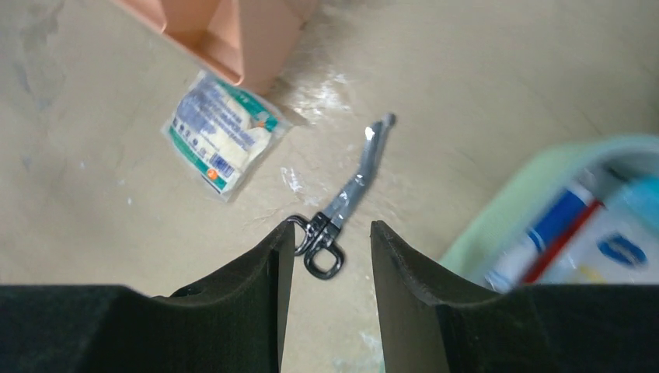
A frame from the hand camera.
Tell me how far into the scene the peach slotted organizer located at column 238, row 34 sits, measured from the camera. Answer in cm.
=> 21.6 centimeters
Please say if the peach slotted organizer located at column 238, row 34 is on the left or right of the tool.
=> Left
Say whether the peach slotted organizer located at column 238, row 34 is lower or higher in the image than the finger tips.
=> Higher
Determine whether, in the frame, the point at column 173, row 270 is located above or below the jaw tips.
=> Below
